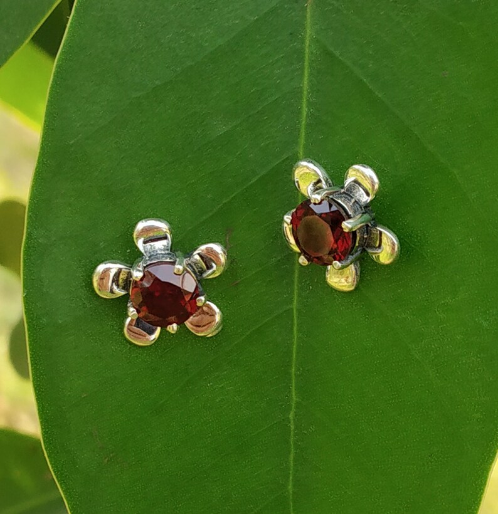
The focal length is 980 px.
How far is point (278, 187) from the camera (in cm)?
8.5
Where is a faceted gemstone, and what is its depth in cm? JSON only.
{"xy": [165, 294], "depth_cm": 8.8}
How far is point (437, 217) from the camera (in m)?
0.082
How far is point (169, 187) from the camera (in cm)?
8.5
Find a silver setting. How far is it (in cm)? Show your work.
Location: (162, 252)
Opposite edges: (95, 270), (219, 309)
Span in pixels = √((219 − 95)² + (309 − 270)²) = 130 px
Physical span ≈ 1.1 cm
Depth = focal length × physical span / span in pixels = 980 × 1.1 / 130 = 8.3 cm
